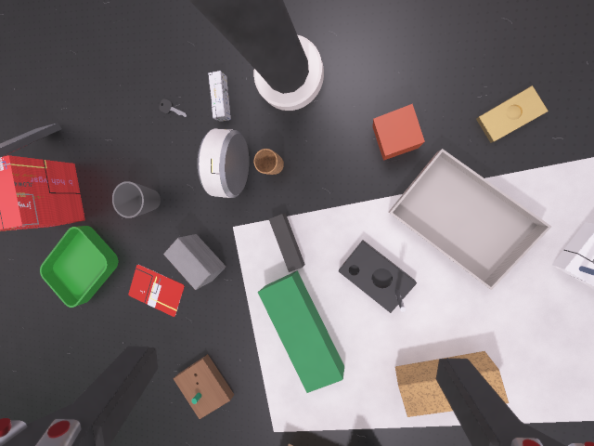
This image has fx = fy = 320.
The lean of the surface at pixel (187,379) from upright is 90°.
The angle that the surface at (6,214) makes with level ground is 0°.
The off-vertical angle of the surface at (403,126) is 90°.
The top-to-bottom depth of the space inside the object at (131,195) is 0.041 m.
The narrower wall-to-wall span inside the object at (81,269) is 0.083 m.
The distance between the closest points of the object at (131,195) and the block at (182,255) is 0.063 m.
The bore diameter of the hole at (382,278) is 0.025 m.
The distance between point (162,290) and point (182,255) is 0.104 m.
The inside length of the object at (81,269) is 0.105 m.
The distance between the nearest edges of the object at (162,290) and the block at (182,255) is 0.039 m.
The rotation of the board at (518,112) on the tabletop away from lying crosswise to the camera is 30°.
